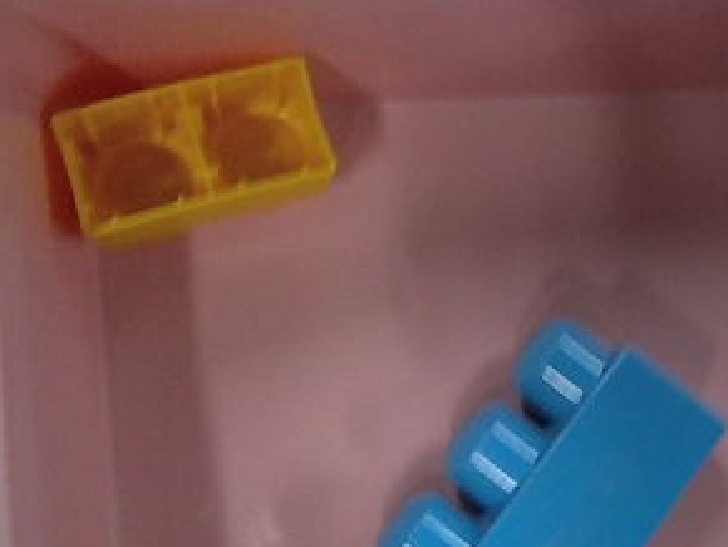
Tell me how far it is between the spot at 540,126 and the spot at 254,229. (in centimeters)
I get 9.4 centimeters.
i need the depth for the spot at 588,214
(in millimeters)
Looks like 361 millimeters.
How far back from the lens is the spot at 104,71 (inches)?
Estimated at 12.3 inches.
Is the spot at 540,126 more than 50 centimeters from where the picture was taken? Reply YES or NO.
NO
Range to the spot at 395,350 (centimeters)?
Somewhere near 35.2 centimeters.
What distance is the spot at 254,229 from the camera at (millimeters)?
Around 351 millimeters.
